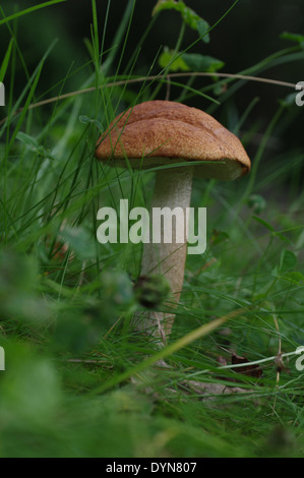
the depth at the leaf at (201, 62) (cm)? 42.7
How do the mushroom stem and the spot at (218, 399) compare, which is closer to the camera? spot at (218, 399)
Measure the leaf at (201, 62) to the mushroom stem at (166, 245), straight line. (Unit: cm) 13.2
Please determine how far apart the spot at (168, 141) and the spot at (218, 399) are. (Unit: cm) 14.4
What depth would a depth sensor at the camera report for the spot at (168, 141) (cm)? 35.0
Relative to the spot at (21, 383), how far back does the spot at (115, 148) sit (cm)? 11.5
